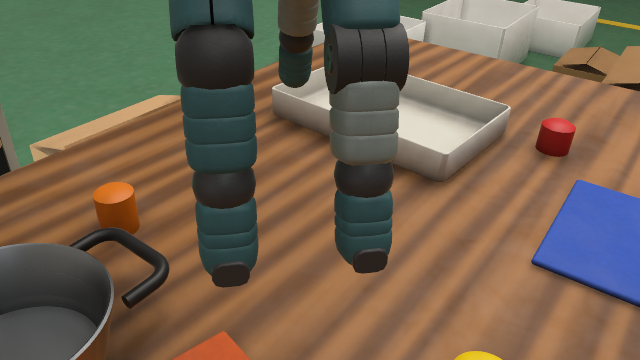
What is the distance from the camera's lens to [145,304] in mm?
385

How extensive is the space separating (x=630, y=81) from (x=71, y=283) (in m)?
1.994

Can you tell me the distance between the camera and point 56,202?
0.488 metres

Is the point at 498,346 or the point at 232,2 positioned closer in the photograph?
the point at 232,2

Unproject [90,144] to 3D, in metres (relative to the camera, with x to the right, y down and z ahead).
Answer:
(-0.249, -0.039, 0.582)

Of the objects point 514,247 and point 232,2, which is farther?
point 514,247

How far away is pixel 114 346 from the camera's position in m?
0.352

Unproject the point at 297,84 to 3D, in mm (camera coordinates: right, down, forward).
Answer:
(-11, -46, 256)

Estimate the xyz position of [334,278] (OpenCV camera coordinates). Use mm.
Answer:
(11, 76, 416)

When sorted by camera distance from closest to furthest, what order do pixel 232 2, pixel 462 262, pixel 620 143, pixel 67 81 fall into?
pixel 232 2, pixel 462 262, pixel 620 143, pixel 67 81

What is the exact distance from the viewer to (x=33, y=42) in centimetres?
326.7

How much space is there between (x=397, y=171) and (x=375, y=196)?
423mm

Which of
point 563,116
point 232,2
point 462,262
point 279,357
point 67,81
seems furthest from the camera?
point 67,81

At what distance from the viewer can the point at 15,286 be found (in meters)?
0.365

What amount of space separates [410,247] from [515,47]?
290.9 centimetres

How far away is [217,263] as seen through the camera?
13.6cm

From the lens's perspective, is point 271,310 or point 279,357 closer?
point 279,357

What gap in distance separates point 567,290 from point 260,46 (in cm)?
314.2

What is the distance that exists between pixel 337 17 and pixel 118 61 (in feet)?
10.498

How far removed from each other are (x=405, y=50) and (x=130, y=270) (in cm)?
34.7

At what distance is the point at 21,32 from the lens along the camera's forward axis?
3422 millimetres

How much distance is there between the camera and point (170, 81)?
282.3cm

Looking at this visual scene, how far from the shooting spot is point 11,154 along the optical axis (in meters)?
1.003
